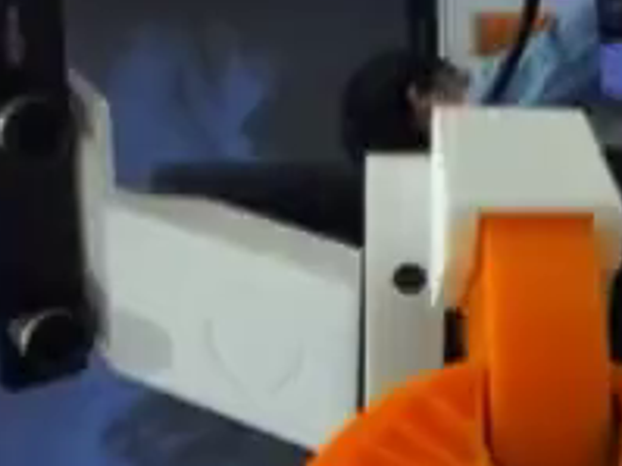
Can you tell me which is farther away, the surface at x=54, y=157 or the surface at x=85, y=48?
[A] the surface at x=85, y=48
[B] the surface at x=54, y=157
[A]
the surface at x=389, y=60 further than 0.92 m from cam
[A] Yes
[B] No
[A]
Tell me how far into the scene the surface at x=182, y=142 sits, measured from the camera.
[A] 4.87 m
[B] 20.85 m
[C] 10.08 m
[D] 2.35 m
[D]
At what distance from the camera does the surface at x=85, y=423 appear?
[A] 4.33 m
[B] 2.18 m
[B]
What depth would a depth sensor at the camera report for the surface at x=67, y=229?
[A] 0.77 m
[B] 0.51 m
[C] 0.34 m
[C]
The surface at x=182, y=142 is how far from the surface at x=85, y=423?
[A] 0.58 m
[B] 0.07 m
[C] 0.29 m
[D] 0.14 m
[A]
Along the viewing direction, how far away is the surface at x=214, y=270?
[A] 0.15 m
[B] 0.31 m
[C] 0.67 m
[B]
